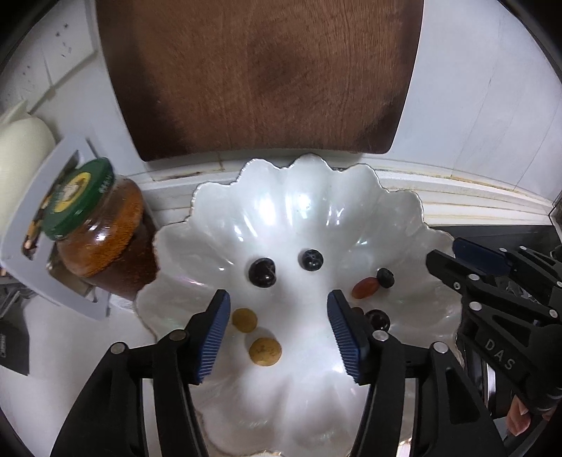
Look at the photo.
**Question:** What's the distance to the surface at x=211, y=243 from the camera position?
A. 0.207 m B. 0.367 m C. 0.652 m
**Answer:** A

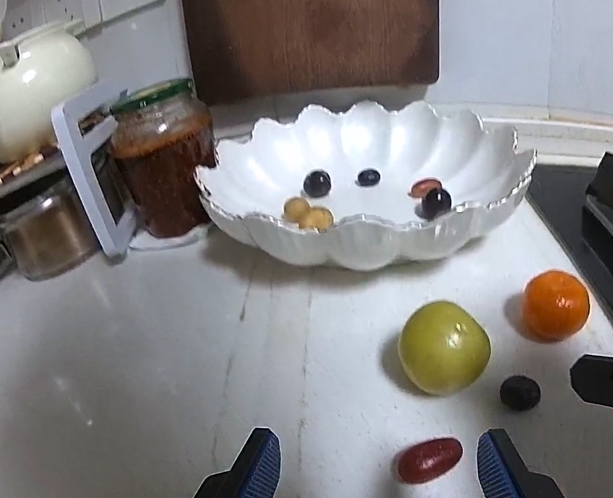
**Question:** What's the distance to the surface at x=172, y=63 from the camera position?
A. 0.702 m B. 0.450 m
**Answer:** B

